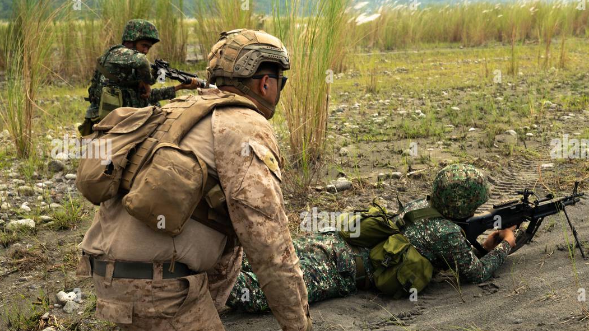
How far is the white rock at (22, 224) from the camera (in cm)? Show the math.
Endpoints: (6, 224), (35, 224)
Physical size ≈ 20.6 cm
Size in the image = 35 - 6 = 29 px
Focal length ≈ 620 px
Depth = focal length × physical size / size in the image = 620 × 20.6 / 29 = 440.4 cm
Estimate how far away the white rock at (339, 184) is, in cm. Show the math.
Endpoints: (326, 189), (351, 181)
Physical size ≈ 21.0 cm
Size in the image = √((351 - 326)² + (189 - 181)²) = 26 px
Depth = focal length × physical size / size in the image = 620 × 21.0 / 26 = 500.8 cm
